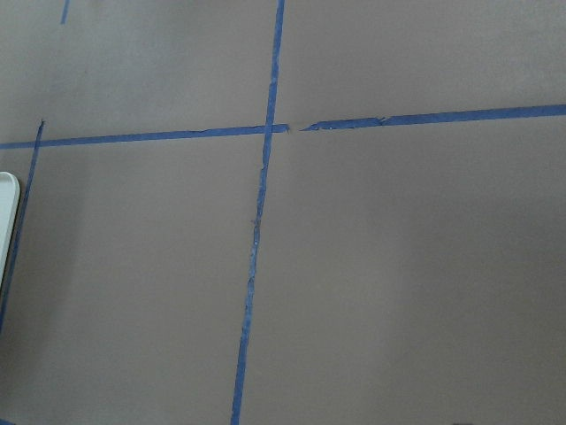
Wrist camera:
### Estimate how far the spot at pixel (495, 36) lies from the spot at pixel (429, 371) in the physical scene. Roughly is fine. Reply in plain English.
Measured point to point, the spot at pixel (429, 371) and the spot at pixel (495, 36) are 0.32 meters apart.

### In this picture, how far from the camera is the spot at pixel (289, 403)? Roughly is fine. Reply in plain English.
The spot at pixel (289, 403) appears at a camera distance of 0.40 meters.

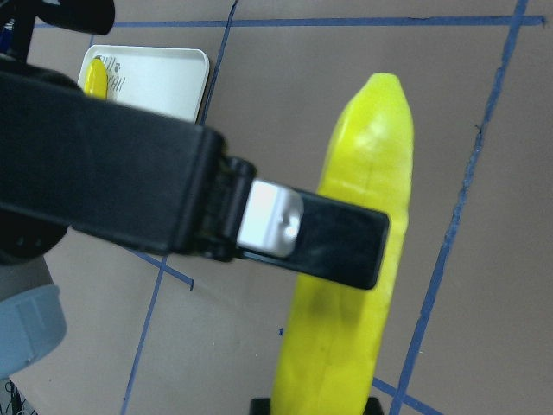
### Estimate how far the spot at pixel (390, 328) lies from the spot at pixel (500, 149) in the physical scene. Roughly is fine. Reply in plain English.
Measured point to point, the spot at pixel (500, 149) and the spot at pixel (390, 328) are 0.21 meters apart.

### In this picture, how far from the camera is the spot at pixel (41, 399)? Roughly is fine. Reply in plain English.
The spot at pixel (41, 399) appears at a camera distance of 0.80 meters.

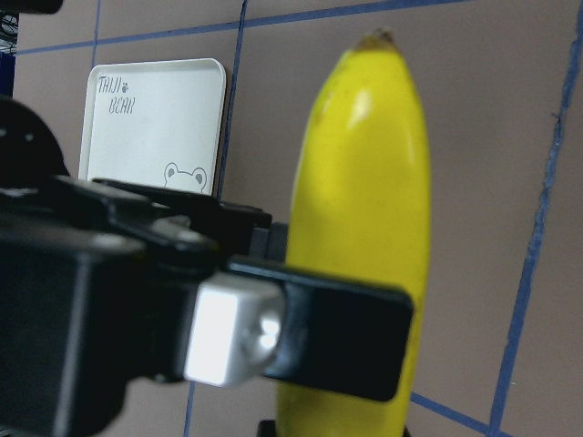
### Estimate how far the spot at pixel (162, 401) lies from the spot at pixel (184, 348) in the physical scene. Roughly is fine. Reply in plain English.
Measured point to point, the spot at pixel (184, 348) and the spot at pixel (162, 401) are 0.68 meters apart.

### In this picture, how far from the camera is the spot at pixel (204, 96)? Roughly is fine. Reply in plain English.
The spot at pixel (204, 96) appears at a camera distance of 0.62 meters.

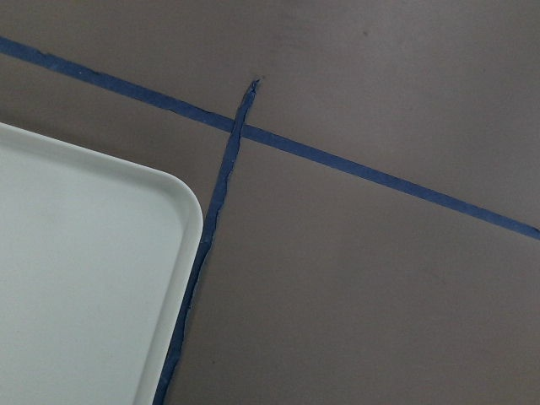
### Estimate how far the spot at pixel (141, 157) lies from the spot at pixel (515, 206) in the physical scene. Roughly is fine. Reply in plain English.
Measured point to point, the spot at pixel (515, 206) and the spot at pixel (141, 157) are 0.32 meters apart.

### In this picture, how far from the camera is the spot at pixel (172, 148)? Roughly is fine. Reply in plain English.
The spot at pixel (172, 148) appears at a camera distance of 0.27 meters.

